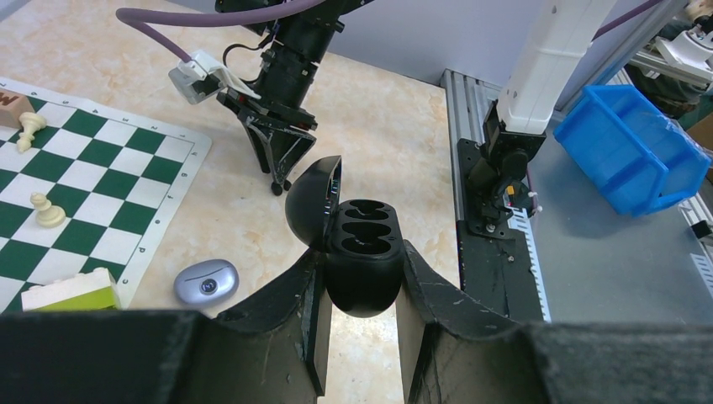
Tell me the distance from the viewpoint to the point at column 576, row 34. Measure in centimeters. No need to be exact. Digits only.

37

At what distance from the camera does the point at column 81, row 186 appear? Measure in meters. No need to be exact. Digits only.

0.41

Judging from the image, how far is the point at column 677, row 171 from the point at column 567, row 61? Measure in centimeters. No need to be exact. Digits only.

48

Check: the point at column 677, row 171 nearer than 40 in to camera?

Yes

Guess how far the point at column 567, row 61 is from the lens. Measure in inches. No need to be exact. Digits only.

15

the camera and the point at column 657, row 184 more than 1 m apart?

No

